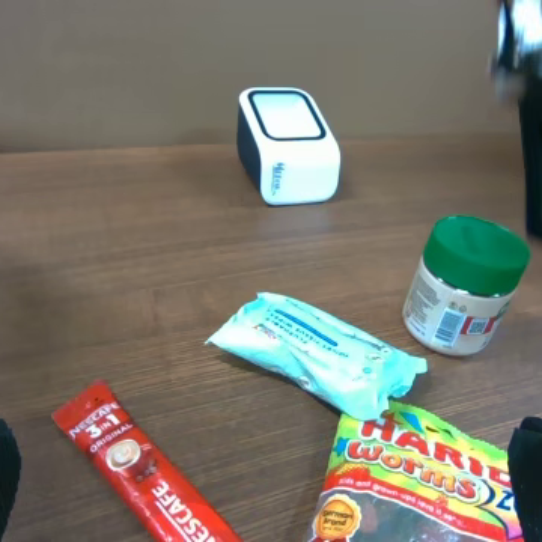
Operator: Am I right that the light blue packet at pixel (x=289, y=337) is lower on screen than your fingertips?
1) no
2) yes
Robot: 1
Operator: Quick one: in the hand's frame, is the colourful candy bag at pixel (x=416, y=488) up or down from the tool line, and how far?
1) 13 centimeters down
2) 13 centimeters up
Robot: 1
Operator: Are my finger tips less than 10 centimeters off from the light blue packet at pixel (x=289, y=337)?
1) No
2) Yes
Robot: 1
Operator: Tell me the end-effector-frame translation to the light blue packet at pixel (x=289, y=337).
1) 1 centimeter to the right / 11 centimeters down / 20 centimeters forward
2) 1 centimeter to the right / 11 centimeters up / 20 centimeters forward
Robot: 1
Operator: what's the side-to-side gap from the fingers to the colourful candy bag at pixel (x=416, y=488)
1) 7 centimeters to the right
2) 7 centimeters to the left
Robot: 1
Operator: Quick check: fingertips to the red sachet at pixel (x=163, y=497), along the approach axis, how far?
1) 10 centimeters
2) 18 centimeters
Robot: 1
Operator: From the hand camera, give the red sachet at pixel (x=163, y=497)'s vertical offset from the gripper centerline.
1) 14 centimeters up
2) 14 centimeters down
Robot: 2
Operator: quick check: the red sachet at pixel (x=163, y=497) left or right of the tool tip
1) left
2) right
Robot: 1
